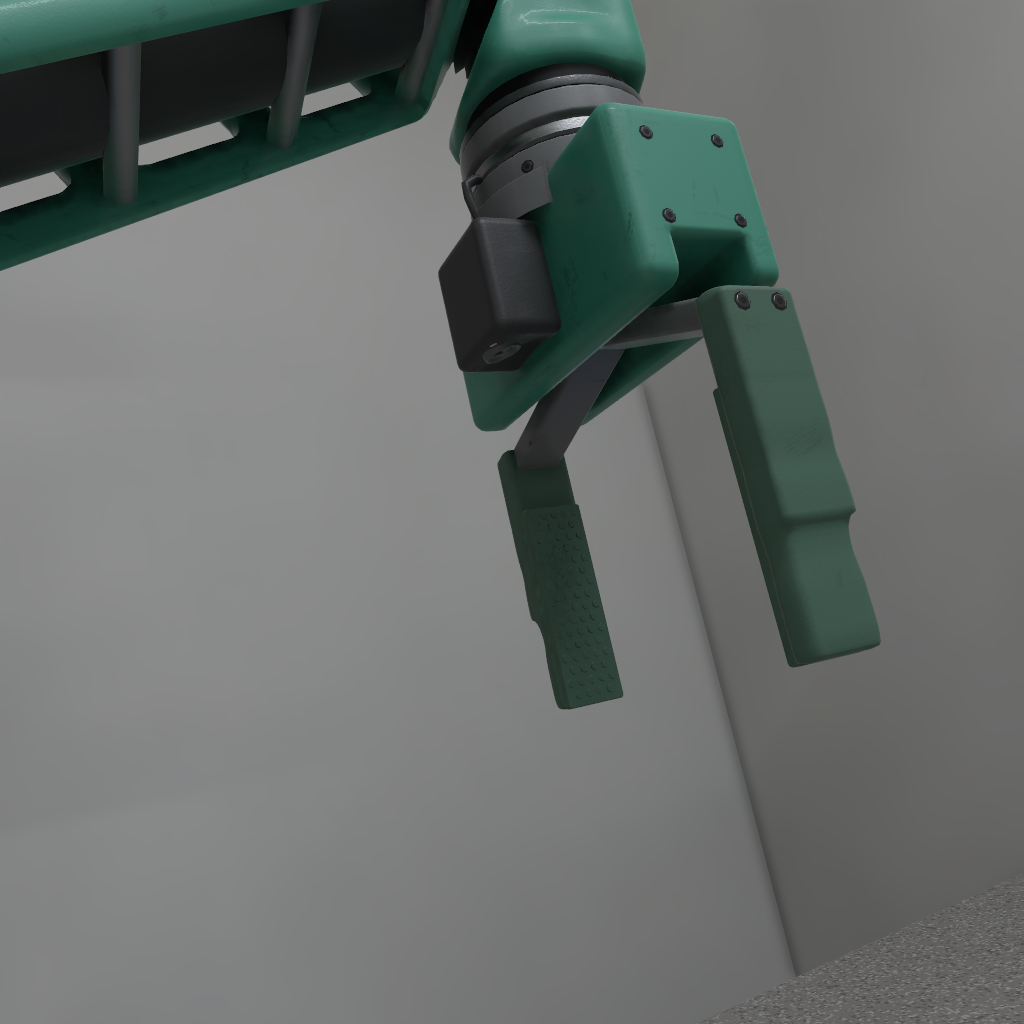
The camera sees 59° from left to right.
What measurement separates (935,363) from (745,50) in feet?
1.615

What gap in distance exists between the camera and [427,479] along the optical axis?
118.7 centimetres

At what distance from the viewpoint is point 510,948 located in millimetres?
1061

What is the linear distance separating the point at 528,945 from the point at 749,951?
328mm

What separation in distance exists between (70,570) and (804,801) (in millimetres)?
933

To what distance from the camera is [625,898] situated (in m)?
1.142

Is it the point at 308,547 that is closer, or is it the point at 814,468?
the point at 814,468

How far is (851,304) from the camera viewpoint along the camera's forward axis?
1.033 m

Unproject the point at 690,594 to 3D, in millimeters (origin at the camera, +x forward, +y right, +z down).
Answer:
(1320, 261, 121)

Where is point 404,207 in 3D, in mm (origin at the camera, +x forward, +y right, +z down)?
(1293, -154, -437)

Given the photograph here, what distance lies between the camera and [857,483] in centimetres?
104.9

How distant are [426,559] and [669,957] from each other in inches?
23.31

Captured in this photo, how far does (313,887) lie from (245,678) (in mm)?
240

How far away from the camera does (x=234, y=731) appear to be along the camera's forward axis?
0.996 m

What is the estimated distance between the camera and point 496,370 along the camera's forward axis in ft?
0.912

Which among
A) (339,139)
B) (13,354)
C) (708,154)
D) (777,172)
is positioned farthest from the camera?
(777,172)

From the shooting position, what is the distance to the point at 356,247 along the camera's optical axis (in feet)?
4.067

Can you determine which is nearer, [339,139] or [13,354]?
[339,139]

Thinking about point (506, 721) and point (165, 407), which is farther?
point (506, 721)

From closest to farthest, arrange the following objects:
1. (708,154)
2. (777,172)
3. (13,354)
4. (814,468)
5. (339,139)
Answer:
(814,468) → (708,154) → (339,139) → (13,354) → (777,172)

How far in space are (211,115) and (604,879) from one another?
1.083 m

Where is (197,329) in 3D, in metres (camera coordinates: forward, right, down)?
(1.108, -0.386, -0.224)

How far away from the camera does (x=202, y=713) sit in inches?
38.87
